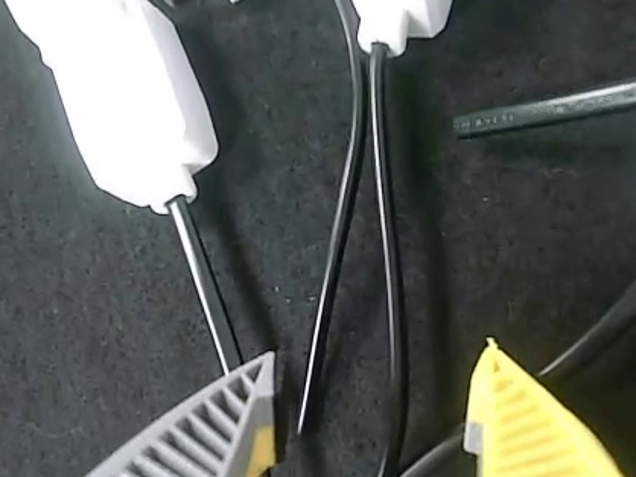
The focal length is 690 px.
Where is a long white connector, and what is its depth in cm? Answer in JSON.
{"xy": [140, 123], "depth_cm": 16.6}
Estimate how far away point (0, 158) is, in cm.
21.1
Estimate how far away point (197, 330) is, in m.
0.173
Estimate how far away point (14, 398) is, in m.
0.195
